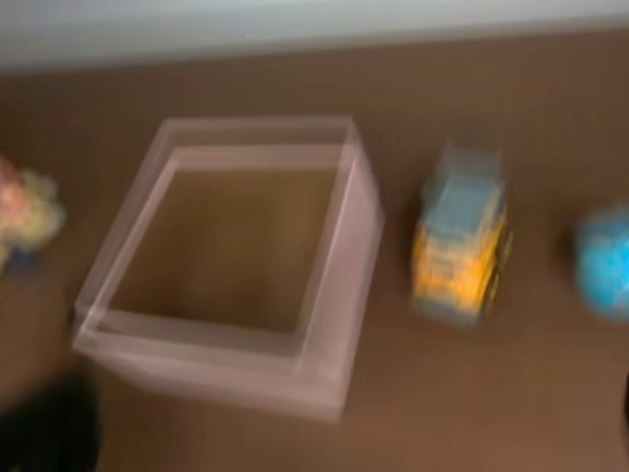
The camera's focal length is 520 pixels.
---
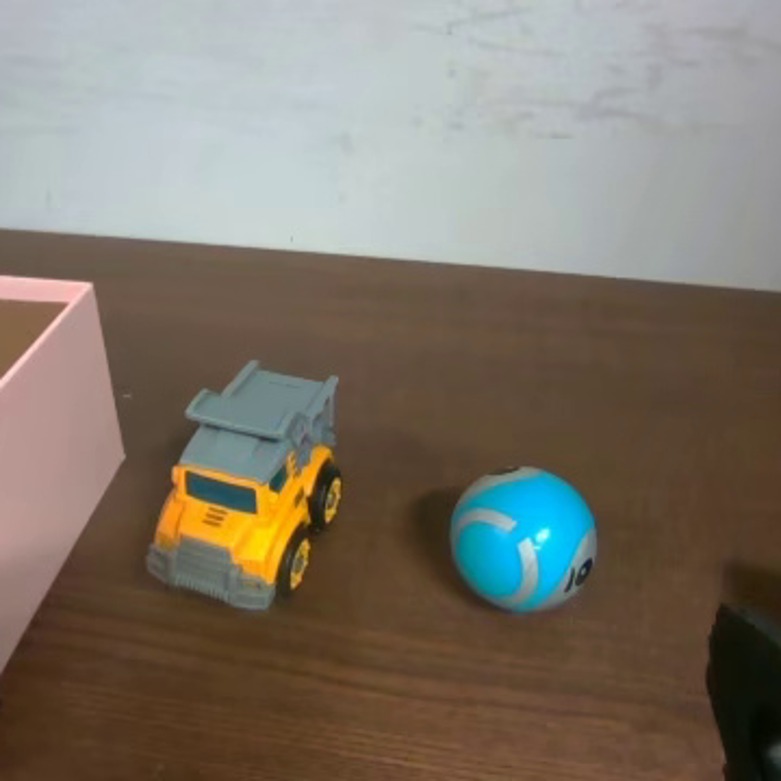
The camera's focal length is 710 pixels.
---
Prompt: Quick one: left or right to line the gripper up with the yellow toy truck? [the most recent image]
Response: left

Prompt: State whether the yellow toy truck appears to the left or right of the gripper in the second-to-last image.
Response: right

